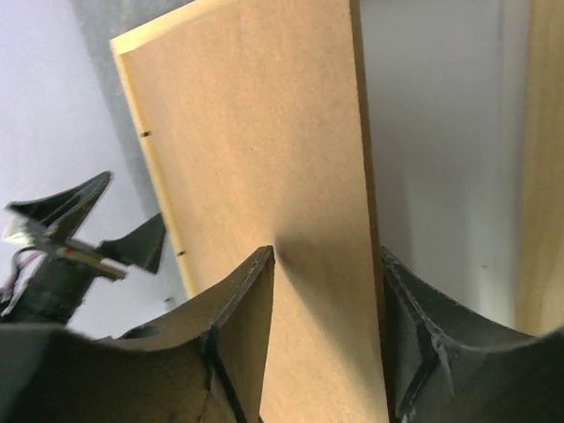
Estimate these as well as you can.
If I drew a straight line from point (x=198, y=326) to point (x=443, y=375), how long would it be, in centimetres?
4.5 centimetres

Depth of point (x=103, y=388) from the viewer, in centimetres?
4.4 centimetres

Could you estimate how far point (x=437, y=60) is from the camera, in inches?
5.3 inches

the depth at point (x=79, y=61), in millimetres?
667 millimetres

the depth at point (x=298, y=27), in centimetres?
11.0 centimetres

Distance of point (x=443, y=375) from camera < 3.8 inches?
yes

